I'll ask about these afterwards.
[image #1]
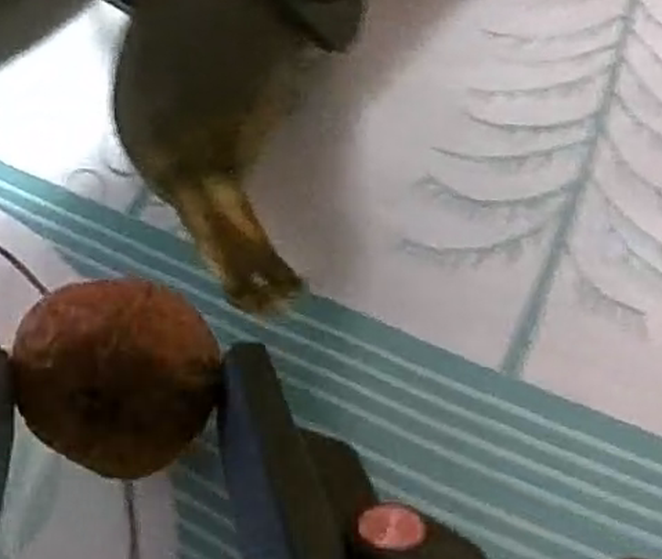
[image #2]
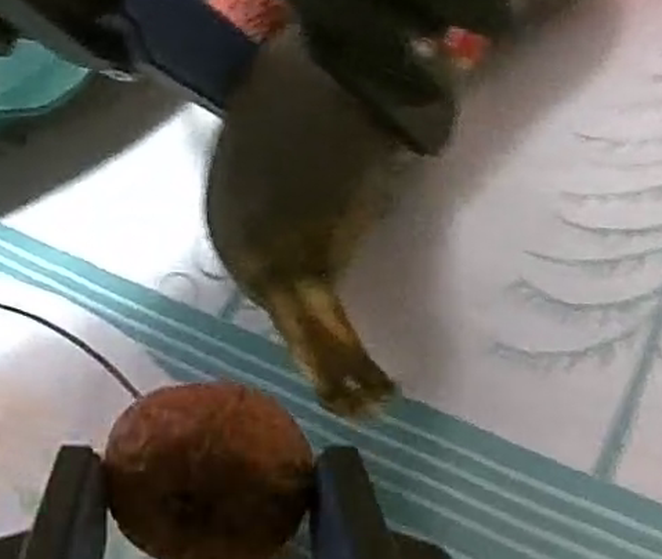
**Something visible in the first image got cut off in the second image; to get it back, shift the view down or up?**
down

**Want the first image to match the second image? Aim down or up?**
up

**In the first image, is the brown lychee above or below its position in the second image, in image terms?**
above

